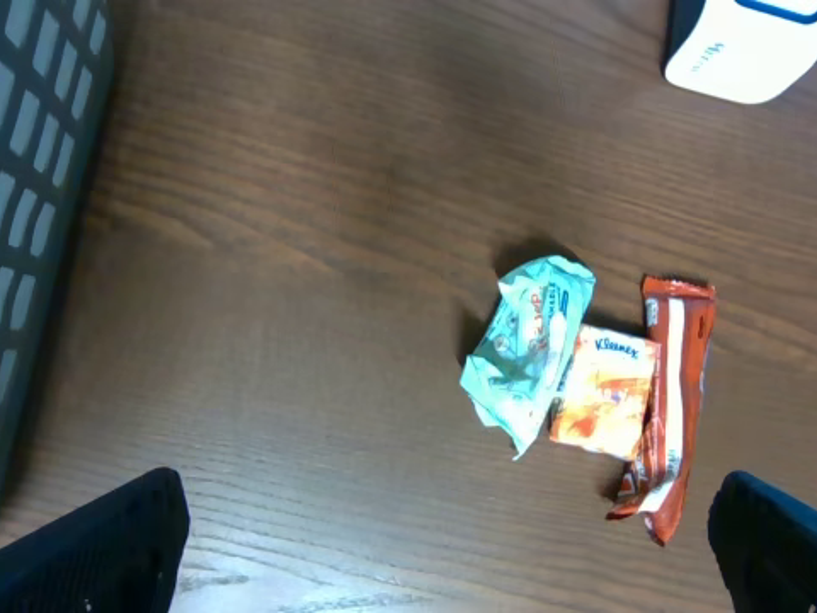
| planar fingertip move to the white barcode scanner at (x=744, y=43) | 18.8 centimetres right / 7.0 centimetres up. |
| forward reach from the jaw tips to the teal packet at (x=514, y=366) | 19.7 centimetres. |
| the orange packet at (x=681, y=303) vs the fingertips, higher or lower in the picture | Higher. |
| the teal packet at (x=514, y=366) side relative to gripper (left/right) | Right. |
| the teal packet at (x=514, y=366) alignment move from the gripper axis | 4.0 centimetres right / 9.6 centimetres down. |
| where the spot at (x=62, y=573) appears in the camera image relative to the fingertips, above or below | Below. |
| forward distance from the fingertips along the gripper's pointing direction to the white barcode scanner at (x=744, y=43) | 31.2 centimetres. |
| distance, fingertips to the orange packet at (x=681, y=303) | 30.7 centimetres. |
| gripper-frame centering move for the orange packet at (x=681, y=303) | 15.3 centimetres right / 8.3 centimetres down. |
